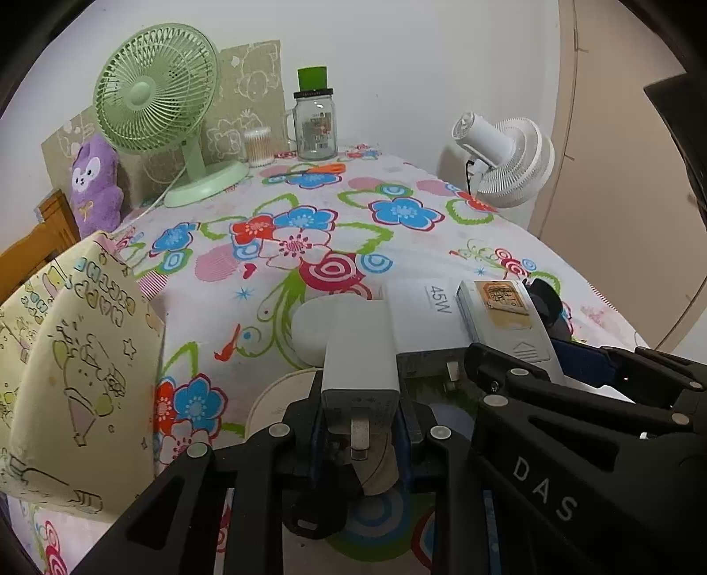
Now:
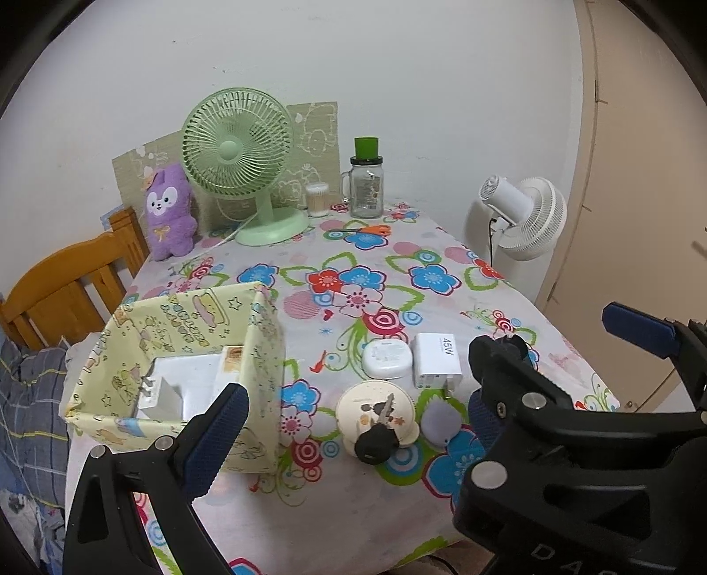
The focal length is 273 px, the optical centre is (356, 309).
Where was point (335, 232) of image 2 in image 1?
[277, 177]
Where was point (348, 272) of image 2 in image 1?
[286, 215]
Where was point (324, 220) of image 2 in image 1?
[266, 168]
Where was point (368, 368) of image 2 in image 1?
[300, 347]
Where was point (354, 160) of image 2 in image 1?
[298, 94]
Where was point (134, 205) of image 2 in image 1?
[63, 188]
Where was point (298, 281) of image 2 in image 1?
[219, 234]
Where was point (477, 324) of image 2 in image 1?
[476, 267]
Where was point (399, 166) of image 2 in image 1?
[355, 109]
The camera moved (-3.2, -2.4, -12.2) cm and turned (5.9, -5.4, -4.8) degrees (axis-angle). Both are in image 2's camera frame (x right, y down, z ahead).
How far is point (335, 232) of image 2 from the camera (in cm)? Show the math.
Same point in image 1: (277, 177)
Lens distortion: too large to triangulate
Depth ≈ 55.1 cm
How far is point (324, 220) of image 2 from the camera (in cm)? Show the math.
Same point in image 1: (266, 168)
Lens distortion: too large to triangulate
Depth ≈ 60.1 cm
